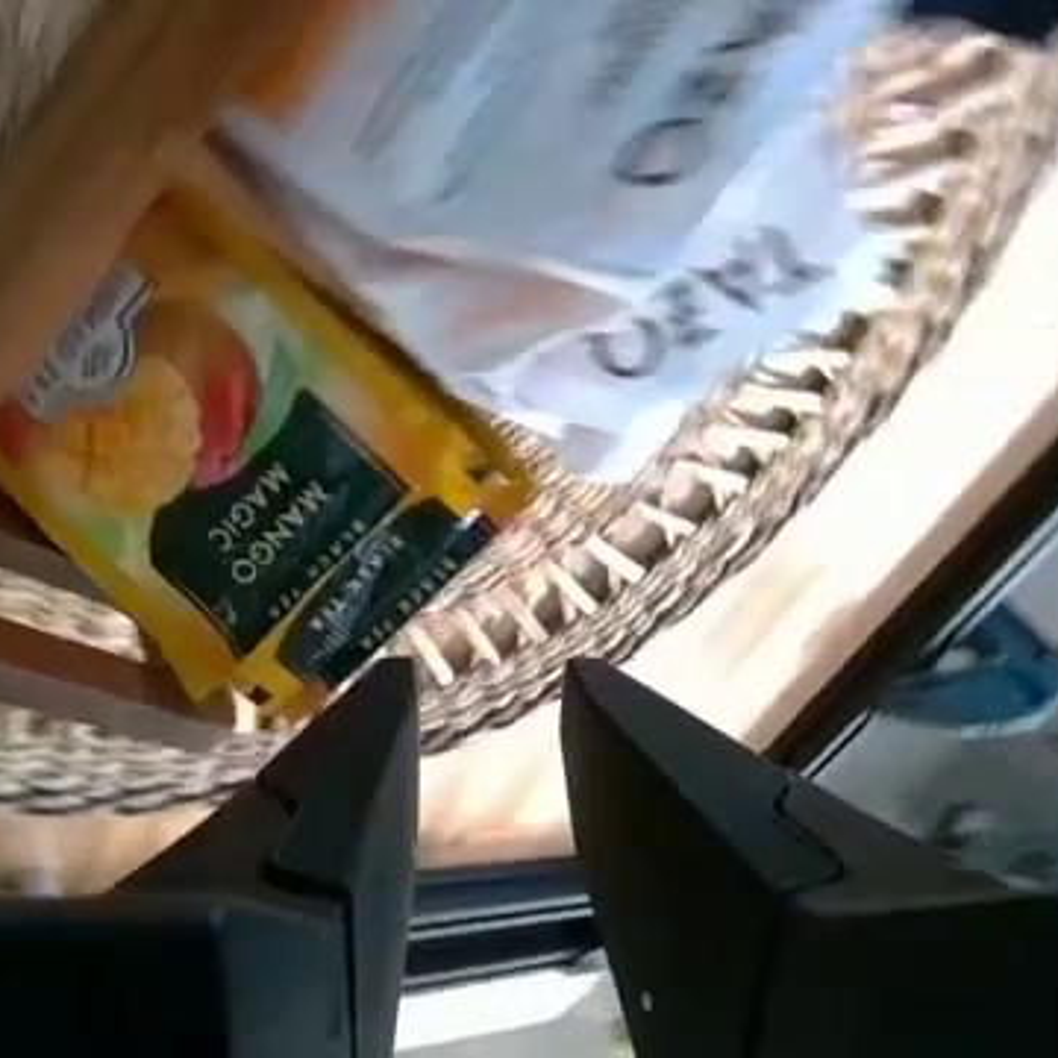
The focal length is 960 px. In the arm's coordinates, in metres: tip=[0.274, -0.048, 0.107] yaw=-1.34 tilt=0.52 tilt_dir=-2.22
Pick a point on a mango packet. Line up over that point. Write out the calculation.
Mango packet: pixel (263, 480)
Going straight down, the gripper lands at: (366, 428)
Gap right in the picture ≈ -0.016 m
Gap up in the picture ≈ -0.011 m
Picture right, in the arm's axes = (cos(yaw), sin(yaw)) = (cos(-1.34), sin(-1.34)) = (0.229, -0.973)
Picture up, in the arm's axes = (-sin(yaw), cos(yaw)) = (0.973, 0.229)
Move = gap right × picture right + gap up × picture up = -0.016 × (0.229, -0.973) + (-0.011) × (0.973, 0.229) = (-0.014, 0.013) m
Target = tip + move = (0.274, -0.048) + (-0.014, 0.013) = (0.260, -0.035) m
Distance to move = √((-0.014)² + 0.013²) = 0.019 m
Already lined up (within 0.02 m)? 0.019 < 0.02, so yes
